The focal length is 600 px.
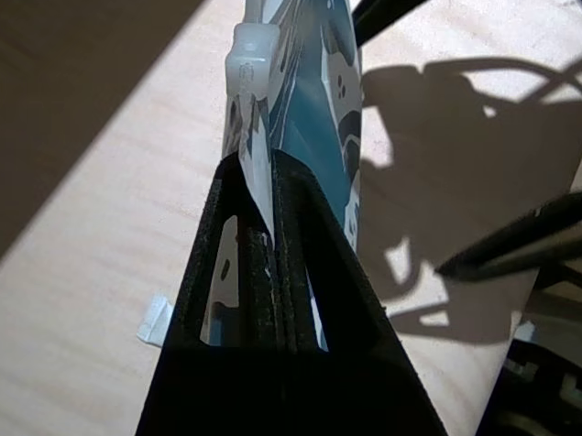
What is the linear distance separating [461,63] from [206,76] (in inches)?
5.08

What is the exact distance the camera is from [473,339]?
26.2 centimetres

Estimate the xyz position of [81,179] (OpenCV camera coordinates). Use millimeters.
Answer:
(-95, -17, 259)

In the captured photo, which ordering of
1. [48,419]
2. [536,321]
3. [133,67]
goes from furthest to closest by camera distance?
[536,321]
[133,67]
[48,419]

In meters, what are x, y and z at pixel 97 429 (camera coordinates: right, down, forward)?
(-0.074, 0.081, 0.224)

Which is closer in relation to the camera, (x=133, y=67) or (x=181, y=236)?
(x=181, y=236)

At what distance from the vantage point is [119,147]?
10.51 inches

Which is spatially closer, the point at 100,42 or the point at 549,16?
the point at 100,42

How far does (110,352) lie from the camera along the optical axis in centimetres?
23.4

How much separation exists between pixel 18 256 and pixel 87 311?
0.039 meters

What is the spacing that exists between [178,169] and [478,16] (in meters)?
0.180

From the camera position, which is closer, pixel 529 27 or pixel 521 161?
pixel 521 161

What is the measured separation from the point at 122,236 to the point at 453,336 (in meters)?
0.145

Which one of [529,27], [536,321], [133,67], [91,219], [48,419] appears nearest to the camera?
[48,419]

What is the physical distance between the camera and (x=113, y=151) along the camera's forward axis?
10.47 inches

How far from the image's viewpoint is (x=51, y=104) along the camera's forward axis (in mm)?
270

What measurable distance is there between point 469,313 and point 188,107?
0.509ft

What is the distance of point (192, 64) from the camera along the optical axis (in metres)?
0.289

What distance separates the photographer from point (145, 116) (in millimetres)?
275

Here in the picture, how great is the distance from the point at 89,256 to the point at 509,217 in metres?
0.187

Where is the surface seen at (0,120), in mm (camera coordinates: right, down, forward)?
(-137, -46, 263)

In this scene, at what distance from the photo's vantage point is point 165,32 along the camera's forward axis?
29.4cm

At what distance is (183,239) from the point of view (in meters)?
0.256
